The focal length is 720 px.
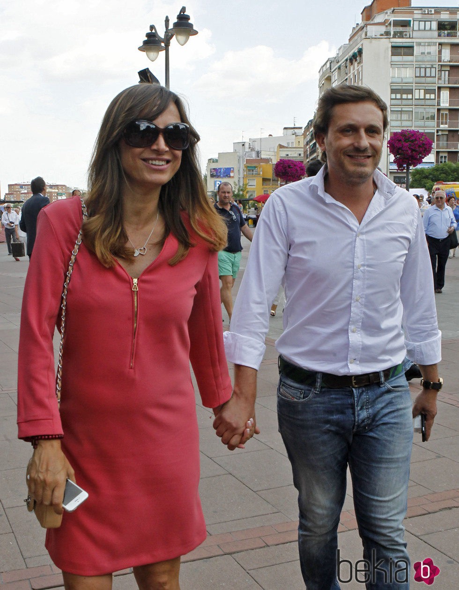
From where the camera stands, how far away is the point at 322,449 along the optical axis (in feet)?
8.19

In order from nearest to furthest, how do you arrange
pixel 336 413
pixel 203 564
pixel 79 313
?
pixel 79 313 → pixel 336 413 → pixel 203 564

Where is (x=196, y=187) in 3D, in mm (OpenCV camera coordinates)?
(-110, -365, 2434)

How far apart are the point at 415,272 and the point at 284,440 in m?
0.79

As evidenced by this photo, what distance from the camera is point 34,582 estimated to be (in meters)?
3.03

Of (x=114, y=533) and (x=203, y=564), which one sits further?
(x=203, y=564)

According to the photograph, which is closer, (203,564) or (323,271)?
(323,271)

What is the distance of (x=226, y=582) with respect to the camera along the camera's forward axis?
10.0 feet

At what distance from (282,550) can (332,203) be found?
171cm

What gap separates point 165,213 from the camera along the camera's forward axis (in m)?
2.34

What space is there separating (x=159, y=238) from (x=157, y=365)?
0.42m

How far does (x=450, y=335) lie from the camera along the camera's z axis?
30.1ft

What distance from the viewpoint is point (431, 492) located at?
4055 mm

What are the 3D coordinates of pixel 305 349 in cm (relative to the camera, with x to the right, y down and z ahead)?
(27, 19, 252)

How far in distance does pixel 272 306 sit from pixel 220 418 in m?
8.14

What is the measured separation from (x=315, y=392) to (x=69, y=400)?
870 millimetres

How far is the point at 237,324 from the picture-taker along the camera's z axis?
2559 millimetres

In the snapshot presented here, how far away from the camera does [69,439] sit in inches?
81.7

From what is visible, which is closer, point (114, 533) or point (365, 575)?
point (114, 533)

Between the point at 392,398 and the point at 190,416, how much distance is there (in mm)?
765

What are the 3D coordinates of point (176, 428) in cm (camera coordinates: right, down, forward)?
(-16, 40, 215)

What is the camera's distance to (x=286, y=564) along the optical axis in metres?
3.22

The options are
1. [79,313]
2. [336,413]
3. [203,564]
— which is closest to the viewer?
[79,313]
